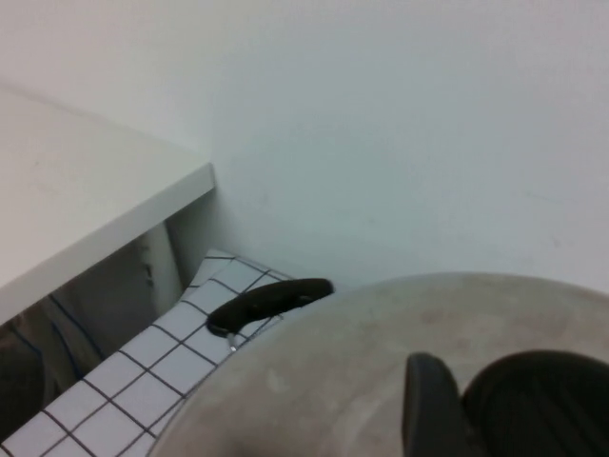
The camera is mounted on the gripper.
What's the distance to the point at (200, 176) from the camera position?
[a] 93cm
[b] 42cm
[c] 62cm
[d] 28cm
c
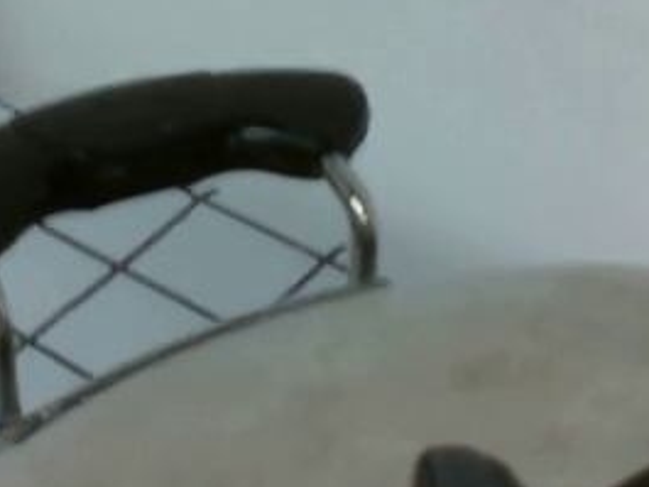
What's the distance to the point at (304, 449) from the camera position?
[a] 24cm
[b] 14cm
b
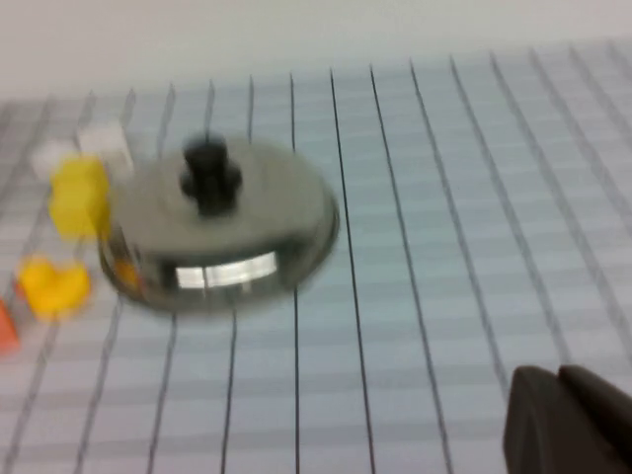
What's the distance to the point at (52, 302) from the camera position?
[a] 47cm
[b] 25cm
a
